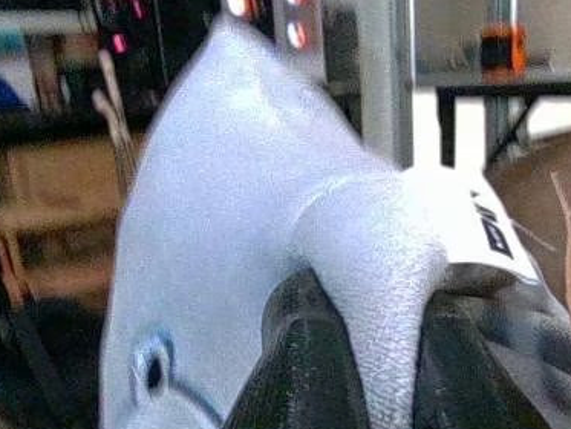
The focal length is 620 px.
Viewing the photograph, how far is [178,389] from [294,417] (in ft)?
0.293

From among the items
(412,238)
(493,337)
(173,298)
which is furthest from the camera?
(173,298)

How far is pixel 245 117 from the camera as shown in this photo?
170mm

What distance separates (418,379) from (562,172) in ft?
2.067

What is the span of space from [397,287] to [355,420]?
0.021 meters

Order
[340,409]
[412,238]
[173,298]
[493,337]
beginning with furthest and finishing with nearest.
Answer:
[173,298], [493,337], [412,238], [340,409]

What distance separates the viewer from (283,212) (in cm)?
12.7

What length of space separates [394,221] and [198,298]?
0.231 feet

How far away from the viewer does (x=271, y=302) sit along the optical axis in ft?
0.277

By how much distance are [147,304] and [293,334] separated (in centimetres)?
10.6

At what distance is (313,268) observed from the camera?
0.289 feet

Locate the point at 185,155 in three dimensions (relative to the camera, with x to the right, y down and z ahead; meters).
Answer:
(-0.027, -0.016, 0.176)

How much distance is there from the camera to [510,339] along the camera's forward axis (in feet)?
0.362

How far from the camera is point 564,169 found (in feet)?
2.081

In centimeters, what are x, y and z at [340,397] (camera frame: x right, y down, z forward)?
(0.6, 1.9, 6.2)

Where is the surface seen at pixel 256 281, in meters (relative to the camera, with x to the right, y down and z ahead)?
(-0.005, 0.013, 0.122)

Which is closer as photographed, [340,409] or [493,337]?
[340,409]

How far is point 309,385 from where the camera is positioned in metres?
0.063

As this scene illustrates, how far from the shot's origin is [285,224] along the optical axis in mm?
123

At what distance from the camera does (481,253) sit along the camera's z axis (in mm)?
92

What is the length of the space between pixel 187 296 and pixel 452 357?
0.093m

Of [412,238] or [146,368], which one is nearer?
[412,238]
